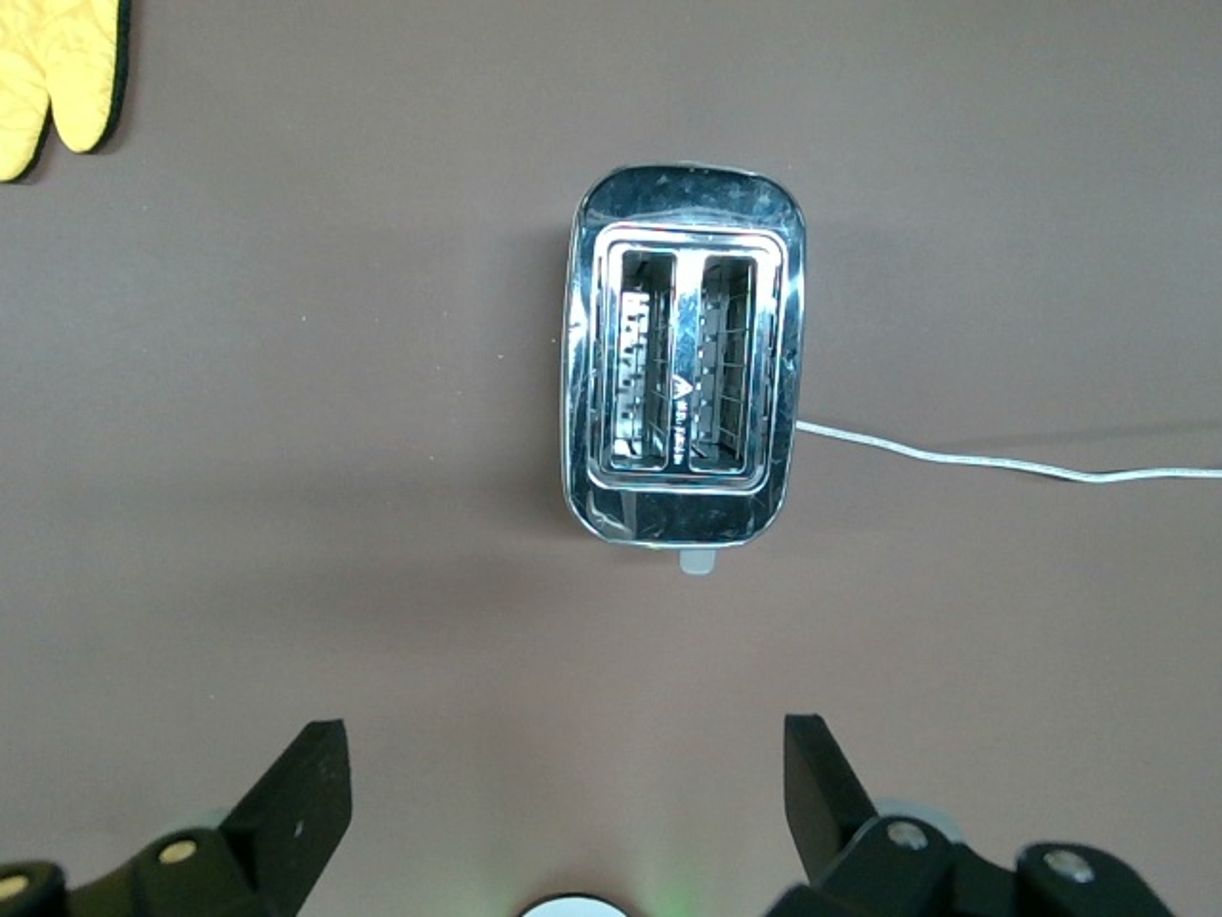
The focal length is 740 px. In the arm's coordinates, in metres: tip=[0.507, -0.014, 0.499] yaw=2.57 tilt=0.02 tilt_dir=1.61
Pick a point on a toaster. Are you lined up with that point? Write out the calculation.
Toaster: pixel (682, 381)
Where the gripper would land: (589, 488)
Offset right in the picture ≈ 0.062 m
Offset up in the picture ≈ 0.068 m
Picture right, in the arm's axes = (cos(yaw), sin(yaw)) = (cos(2.57), sin(2.57)) = (-0.841, 0.541)
Picture up, in the arm's axes = (-sin(yaw), cos(yaw)) = (-0.541, -0.841)
Move = offset right · picture right + offset up · picture up = 0.062 · (-0.841, 0.541) + 0.068 · (-0.541, -0.841) = (-0.089, -0.024) m
New position = tip + move = (0.507, -0.014) + (-0.089, -0.024) = (0.418, -0.038) m
Length of the move = √((-0.089)² + (-0.024)²) = 0.092 m
Lined up (within 0.02 m)? 0.092 ≥ 0.02, so no
